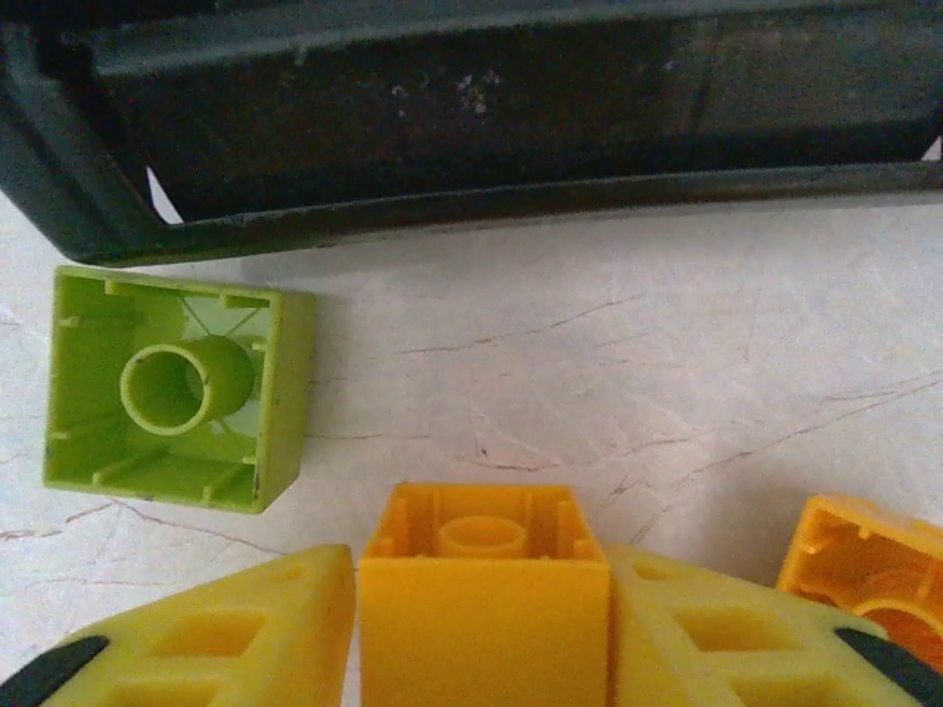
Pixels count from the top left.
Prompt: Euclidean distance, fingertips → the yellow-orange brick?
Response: 0.9 inches

